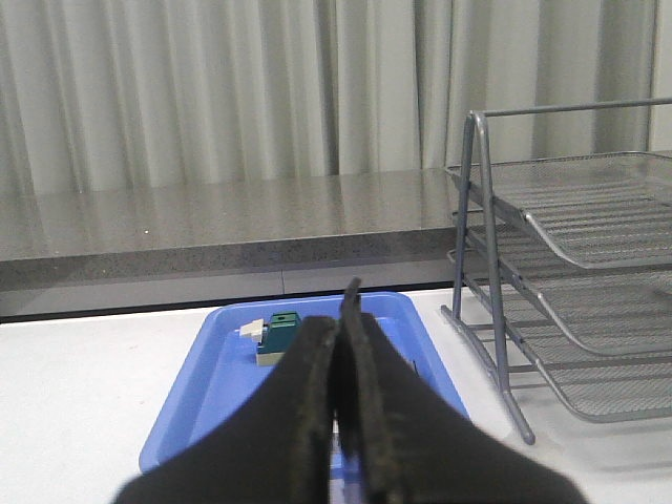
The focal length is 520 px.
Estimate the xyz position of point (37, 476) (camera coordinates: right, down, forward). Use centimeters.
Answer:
(-24.9, 20.4, 43.3)

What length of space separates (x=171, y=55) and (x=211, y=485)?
1.220m

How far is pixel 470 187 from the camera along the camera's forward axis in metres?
0.557

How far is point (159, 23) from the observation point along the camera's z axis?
3.717 ft

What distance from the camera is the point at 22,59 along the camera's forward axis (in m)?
1.144

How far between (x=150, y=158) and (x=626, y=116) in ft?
3.554

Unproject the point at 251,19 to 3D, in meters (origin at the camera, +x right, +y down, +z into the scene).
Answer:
(-0.180, -0.445, 1.097)

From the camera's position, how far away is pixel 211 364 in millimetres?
567

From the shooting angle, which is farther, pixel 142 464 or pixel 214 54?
pixel 214 54

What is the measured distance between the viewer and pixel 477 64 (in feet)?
3.837

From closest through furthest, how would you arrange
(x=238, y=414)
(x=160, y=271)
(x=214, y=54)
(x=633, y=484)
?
(x=238, y=414), (x=633, y=484), (x=160, y=271), (x=214, y=54)

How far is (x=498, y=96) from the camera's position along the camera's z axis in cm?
118.5

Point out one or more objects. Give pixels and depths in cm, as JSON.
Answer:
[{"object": "blue tray", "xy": [210, 389], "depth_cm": 53.0}]

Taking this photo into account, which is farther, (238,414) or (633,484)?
(633,484)

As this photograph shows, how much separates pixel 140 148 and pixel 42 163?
0.227 metres

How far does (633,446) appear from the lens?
0.429m

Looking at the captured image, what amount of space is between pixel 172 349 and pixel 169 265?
0.150 meters

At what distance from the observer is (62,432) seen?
1.605 feet
